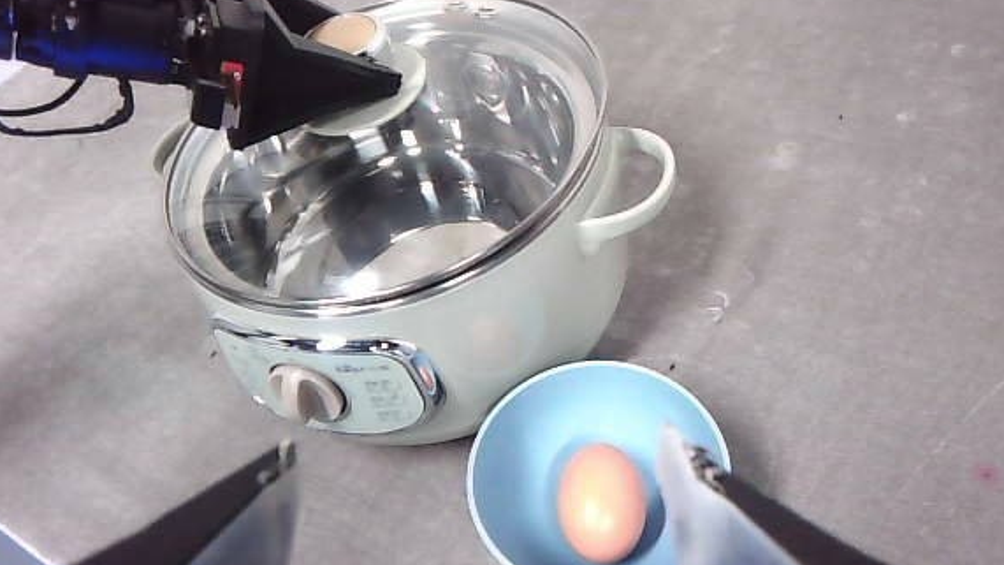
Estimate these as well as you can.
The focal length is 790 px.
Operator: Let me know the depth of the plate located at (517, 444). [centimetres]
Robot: 39.9
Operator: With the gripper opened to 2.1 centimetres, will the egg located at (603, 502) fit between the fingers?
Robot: no
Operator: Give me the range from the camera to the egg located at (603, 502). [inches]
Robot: 14.5
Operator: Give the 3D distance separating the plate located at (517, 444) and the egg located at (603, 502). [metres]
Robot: 0.054
